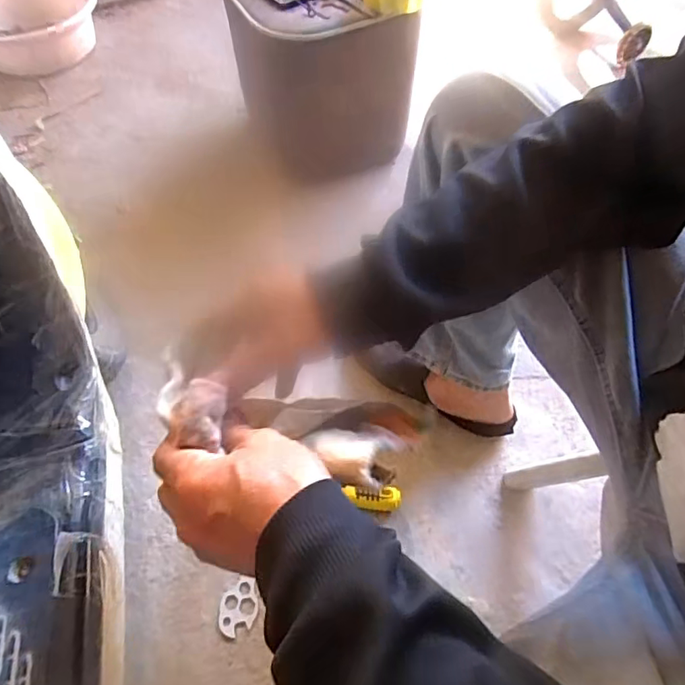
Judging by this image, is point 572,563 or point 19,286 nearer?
point 19,286

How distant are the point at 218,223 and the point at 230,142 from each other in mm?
202

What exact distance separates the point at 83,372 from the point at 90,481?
0.082m

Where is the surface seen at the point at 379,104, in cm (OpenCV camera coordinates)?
(7.0, -45.3, 90.8)

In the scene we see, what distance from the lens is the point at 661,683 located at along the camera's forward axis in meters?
0.307

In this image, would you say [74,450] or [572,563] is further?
[572,563]

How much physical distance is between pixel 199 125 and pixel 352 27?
1.564 feet

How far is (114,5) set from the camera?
3.966ft

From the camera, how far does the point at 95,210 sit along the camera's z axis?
93.3cm

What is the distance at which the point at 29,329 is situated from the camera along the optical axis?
364 millimetres

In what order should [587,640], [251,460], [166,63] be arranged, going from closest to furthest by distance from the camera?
[251,460], [587,640], [166,63]

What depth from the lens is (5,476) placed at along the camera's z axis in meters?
0.386

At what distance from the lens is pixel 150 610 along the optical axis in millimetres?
631

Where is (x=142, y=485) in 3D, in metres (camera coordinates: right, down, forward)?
(-0.264, 0.181, 0.700)

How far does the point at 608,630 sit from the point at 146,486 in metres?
0.555

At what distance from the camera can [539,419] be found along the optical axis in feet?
2.483

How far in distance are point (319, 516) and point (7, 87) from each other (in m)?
1.277

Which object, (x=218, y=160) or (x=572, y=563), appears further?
(x=218, y=160)

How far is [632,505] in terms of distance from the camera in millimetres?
397

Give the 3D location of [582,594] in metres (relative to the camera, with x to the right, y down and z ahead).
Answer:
(0.157, 0.161, 0.360)

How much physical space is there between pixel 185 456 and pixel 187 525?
0.113 ft

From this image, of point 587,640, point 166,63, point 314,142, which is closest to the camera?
point 587,640

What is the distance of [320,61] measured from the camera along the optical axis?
2.493 ft
